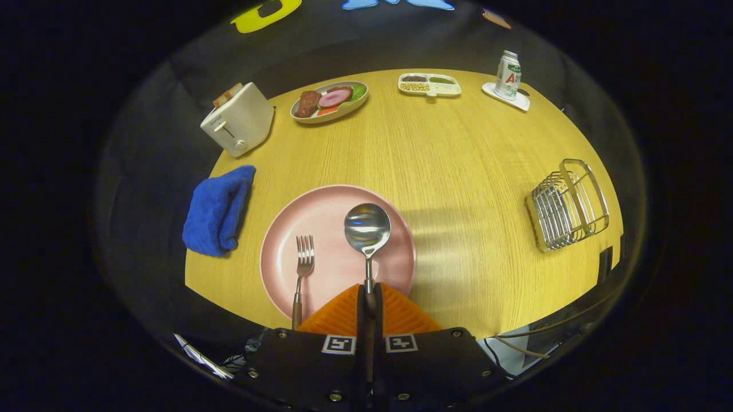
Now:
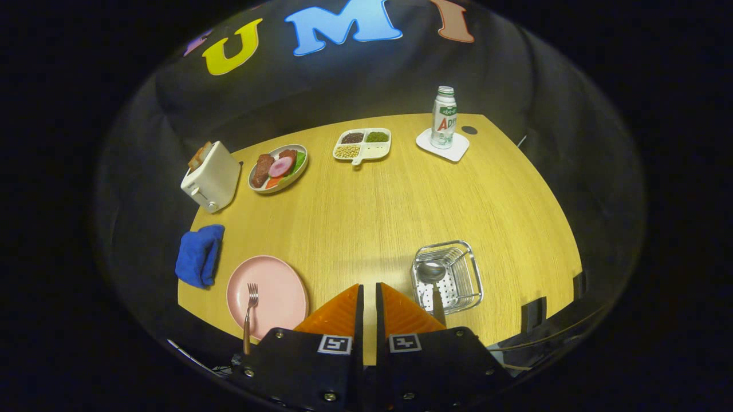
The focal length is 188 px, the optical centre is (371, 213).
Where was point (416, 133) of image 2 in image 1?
[479, 83]
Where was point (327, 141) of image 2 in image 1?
[385, 80]
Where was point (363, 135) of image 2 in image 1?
[426, 78]
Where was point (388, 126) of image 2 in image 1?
[449, 75]
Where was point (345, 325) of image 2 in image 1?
on the gripper
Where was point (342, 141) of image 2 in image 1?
[404, 79]
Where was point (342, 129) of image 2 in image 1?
[399, 72]
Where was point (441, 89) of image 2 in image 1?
[506, 51]
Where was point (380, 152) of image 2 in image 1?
[451, 91]
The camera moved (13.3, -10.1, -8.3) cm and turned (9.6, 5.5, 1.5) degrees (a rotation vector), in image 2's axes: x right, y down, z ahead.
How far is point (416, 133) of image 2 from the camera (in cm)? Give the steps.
In image 1: (479, 83)
Lens distortion: too large to triangulate
Depth ≈ 56.7 cm
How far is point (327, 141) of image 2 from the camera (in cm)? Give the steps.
In image 1: (385, 80)
Lens distortion: too large to triangulate
Depth ≈ 59.8 cm
